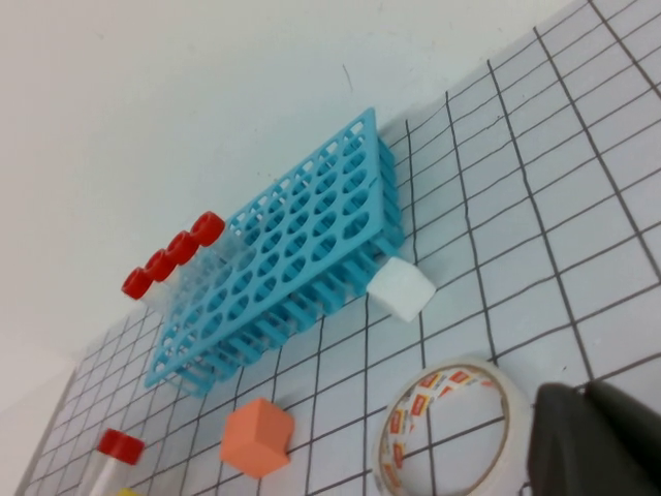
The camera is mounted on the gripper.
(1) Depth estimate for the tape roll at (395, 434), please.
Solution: 34.4 centimetres
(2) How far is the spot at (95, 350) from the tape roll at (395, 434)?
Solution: 60.8 centimetres
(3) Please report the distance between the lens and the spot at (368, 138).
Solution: 51.6 centimetres
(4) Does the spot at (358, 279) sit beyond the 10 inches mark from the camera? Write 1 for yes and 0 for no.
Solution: 1
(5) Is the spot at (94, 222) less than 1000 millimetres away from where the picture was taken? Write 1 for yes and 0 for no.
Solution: 1
